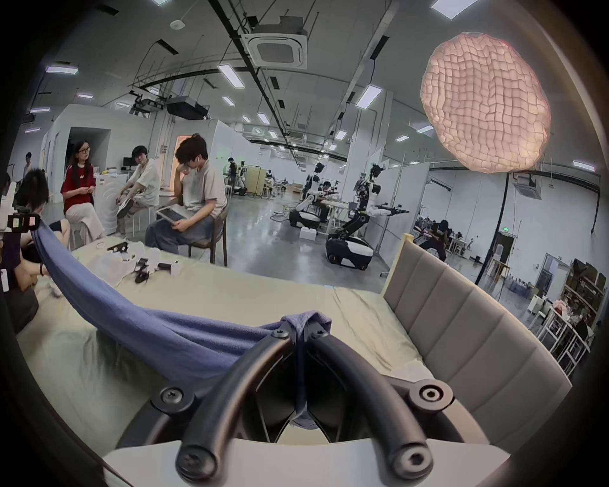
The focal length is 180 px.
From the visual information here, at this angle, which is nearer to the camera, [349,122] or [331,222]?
[331,222]

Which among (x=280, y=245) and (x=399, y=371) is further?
(x=280, y=245)

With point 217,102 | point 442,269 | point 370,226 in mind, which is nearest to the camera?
point 442,269

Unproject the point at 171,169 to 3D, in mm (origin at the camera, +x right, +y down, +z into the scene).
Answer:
(-5303, -2964, 5476)

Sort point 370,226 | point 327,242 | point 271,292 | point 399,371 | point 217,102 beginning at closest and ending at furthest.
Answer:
point 399,371, point 271,292, point 327,242, point 370,226, point 217,102

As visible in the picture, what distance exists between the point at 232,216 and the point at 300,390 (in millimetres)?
4269

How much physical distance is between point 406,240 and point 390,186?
2.81 m

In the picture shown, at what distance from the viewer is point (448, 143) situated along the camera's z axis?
2.422 feet

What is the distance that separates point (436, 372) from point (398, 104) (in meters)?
7.27

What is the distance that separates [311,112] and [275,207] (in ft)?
13.96

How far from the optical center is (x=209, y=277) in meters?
0.80

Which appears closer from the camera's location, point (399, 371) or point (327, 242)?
point (399, 371)

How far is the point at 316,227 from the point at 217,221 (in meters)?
2.76

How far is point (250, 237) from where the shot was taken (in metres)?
2.92

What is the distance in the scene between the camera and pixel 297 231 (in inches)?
146.88

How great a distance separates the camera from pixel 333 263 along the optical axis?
8.453 feet

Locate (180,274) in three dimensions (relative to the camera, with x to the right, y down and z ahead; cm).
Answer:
(-61.5, 15.0, 75.0)

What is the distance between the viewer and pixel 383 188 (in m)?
3.50

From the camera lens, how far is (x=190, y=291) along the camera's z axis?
661mm

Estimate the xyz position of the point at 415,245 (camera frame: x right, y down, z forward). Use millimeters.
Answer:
(562, 7, 801)

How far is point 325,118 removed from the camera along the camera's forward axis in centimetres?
612.4

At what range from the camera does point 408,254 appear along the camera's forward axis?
0.82 meters

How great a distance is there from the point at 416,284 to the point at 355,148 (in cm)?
562.3
